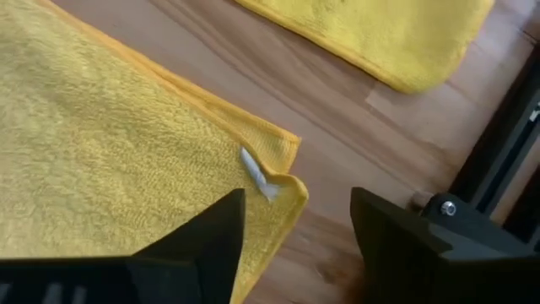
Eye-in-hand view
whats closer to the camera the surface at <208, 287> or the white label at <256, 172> That's the surface at <208, 287>.
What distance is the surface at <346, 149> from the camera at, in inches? Its depth is about 7 in.
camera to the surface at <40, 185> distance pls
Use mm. Roughly 159 mm.
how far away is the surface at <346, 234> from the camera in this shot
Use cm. It's about 19 cm away.
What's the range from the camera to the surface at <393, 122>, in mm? The surface at <393, 122> sits about 187 mm away.
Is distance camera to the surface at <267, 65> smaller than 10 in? Yes
